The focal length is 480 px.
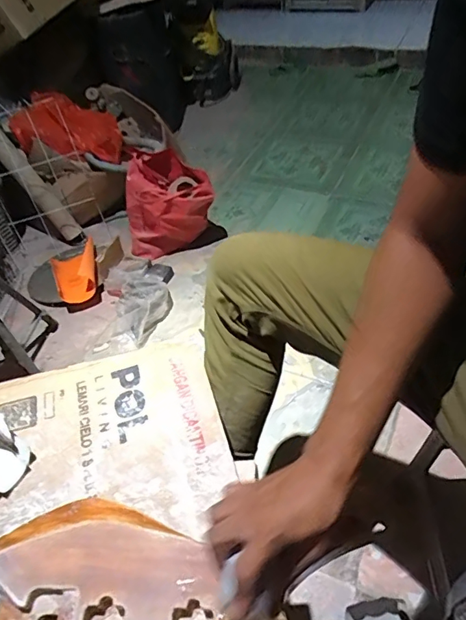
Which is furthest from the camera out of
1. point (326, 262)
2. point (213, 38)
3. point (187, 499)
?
point (213, 38)

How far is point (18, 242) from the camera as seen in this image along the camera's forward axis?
1552mm

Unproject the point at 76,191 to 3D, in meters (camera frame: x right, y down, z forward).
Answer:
(-0.499, -0.377, 1.524)

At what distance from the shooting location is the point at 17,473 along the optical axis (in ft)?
1.89

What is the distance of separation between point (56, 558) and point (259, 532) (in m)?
0.22

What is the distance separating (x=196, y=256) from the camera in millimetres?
1511

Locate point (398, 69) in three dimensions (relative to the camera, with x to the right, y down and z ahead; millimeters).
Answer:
(786, -1143, 2313)

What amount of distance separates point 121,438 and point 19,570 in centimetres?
18.2

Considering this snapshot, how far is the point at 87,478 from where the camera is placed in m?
0.57

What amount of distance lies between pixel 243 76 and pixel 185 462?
87.26 inches

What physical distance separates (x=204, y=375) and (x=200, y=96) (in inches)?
72.48

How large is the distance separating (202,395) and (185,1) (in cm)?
196.7

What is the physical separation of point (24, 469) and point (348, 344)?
41.8cm

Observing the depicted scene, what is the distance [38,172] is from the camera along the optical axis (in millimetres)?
1453

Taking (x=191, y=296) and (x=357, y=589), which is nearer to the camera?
(x=357, y=589)

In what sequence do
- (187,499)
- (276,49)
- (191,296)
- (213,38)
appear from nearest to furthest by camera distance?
(187,499) < (191,296) < (213,38) < (276,49)

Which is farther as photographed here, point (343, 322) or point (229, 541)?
point (343, 322)

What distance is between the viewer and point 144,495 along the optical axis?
1.824ft

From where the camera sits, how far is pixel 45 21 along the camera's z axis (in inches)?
59.37

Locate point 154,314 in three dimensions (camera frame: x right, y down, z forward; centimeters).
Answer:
(-21.9, 1.2, 134.2)

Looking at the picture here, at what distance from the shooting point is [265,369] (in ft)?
2.20

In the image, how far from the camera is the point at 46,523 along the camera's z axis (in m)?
0.50
